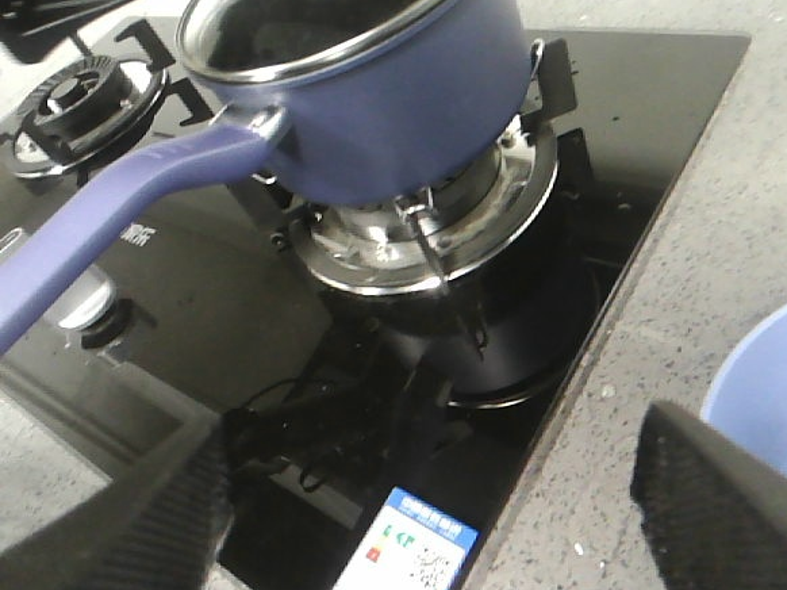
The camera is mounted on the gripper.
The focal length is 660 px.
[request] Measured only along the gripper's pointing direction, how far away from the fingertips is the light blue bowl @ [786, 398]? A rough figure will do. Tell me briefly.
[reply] 10 cm.
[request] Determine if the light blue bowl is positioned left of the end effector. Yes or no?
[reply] No.
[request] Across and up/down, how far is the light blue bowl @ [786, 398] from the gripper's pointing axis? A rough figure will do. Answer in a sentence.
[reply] It's 12 cm to the right and 5 cm down in the gripper's frame.
